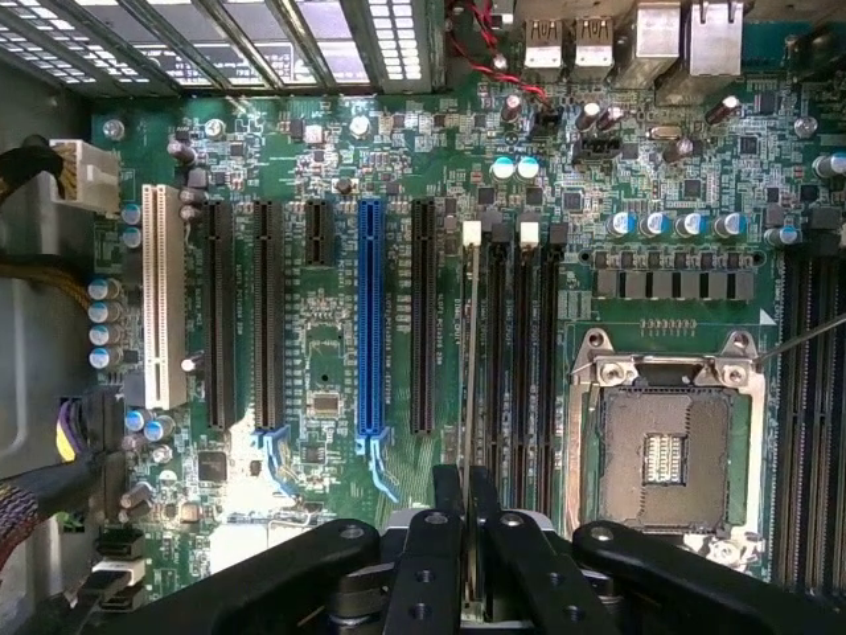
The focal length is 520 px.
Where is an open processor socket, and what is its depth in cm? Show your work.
Position in the image: (661, 451)
Endpoints: (567, 444), (760, 450)
Apparent size = √((760 - 567)² + (450 - 444)²) = 193 px
True size ≈ 7.6 cm
Distance from the camera = focal length × true size / apparent size = 520 × 7.6 / 193 = 20.5 cm
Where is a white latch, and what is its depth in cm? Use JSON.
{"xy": [472, 234], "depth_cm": 18.6}
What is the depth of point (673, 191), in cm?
20.0
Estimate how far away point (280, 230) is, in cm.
20.4
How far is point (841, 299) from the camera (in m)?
0.197
